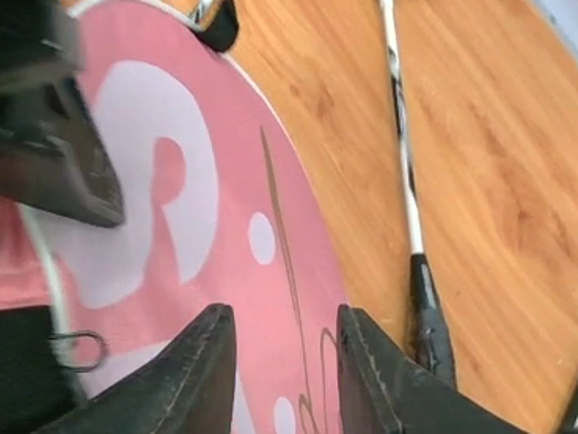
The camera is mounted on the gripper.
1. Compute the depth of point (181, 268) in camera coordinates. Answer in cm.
Estimated at 22.0 cm.
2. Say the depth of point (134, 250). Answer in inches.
It's about 7.8 in away.
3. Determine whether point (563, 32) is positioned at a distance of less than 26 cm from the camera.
No.
